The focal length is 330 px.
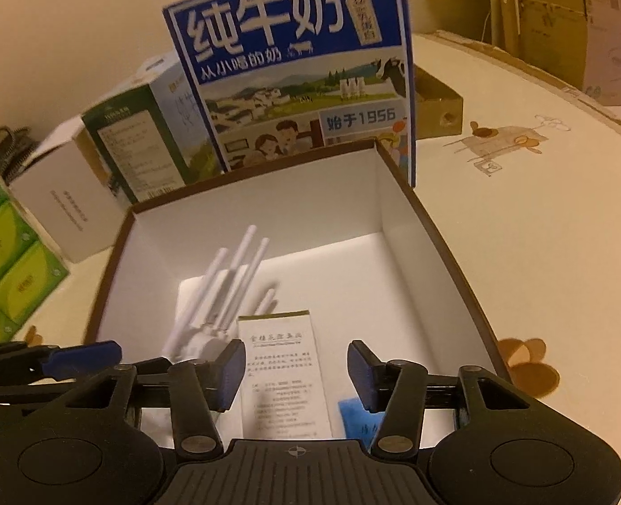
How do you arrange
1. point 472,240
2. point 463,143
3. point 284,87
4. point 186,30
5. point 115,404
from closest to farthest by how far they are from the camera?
point 115,404
point 186,30
point 284,87
point 472,240
point 463,143

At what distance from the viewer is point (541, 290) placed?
0.28 m

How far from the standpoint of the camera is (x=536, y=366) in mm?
229

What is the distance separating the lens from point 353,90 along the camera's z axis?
314mm

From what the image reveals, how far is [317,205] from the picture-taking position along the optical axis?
12.87 inches

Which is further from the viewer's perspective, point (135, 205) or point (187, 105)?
point (187, 105)

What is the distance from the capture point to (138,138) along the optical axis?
1.257 feet

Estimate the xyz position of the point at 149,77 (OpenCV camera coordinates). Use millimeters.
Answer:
(-204, -228, 355)

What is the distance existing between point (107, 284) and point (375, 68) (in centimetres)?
31.6

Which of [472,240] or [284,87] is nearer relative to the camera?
[284,87]

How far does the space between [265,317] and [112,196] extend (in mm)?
309

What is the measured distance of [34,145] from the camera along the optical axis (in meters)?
0.79

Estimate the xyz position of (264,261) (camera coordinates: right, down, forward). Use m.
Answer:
(-0.050, 0.010, 0.365)

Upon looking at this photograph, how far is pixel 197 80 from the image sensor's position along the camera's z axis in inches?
11.26

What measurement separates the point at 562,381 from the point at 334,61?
359mm

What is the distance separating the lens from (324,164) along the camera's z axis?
297 mm

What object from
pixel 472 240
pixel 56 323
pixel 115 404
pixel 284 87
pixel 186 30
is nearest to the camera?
pixel 115 404

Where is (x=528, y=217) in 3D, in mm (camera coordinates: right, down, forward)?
(264, -45, 344)

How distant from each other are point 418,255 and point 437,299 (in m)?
0.04

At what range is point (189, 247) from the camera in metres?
0.34

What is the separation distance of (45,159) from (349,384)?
45.2 centimetres

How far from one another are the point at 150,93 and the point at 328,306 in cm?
32.2

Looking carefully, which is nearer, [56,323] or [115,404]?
[115,404]
